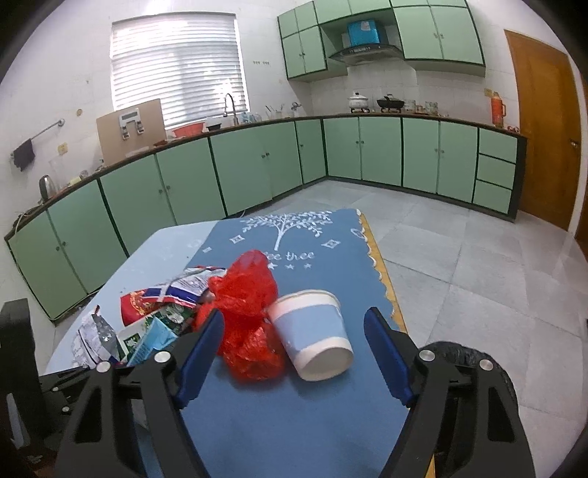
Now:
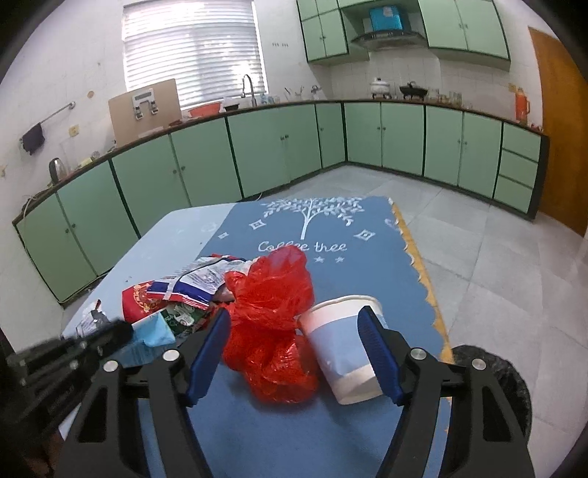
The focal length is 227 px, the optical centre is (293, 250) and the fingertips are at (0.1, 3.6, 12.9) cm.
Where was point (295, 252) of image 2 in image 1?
[259, 254]
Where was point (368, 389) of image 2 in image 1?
[325, 368]
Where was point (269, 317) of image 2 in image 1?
[240, 305]
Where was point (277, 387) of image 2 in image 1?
[249, 364]
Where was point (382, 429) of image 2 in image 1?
[342, 404]
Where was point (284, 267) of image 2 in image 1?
[251, 266]
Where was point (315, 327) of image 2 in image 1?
[279, 315]
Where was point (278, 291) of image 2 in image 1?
[246, 285]
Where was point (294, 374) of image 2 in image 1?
[262, 352]
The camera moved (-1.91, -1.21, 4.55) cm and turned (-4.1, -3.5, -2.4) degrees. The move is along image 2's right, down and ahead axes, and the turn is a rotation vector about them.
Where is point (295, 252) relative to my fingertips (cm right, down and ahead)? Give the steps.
Match in image 1: (259, 254)
Lens distortion: small
With the camera's turn undone = (259, 254) rotated by (4.1, 3.5, 2.4) degrees = (273, 237)
Shift in x = 273 - 295 = -22 px
Pixels from centre = 273 - 293 = -20 px
Depth = (focal length * move right - pixels from centre * move ahead) / shift = (227 * (-1.91) - (-20) * 4.55) / (-22) = (-433.57 - (-91)) / (-22) = -342.57 / (-22) = 15.6 cm
Right of the camera = (x - centre x) * depth / focal length = (295 - 293) * 15.6 / 227 = 0.1 cm
Down from the camera = (y - centre y) * depth / focal length = (252 - 250) * 15.6 / 227 = 0.1 cm
Offset = (right, down, depth) - fingertips = (0.1, 0.1, 15.6) - (0.1, 3.6, 12.9) = (0.0, -3.5, 2.7) cm
Between the fingers? no
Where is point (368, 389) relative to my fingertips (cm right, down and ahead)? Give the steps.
Match in image 1: (325, 368)
Lens distortion: too large to triangulate
Estimated depth ≈ 12.8 cm
Right of the camera ≈ 5.2 cm
Down from the camera ≈ 9.6 cm
Offset = (right, down, depth) - fingertips = (5.2, 9.6, 12.8) - (0.1, 3.6, 12.9) = (5.1, 6.0, -0.1) cm
Between the fingers? no
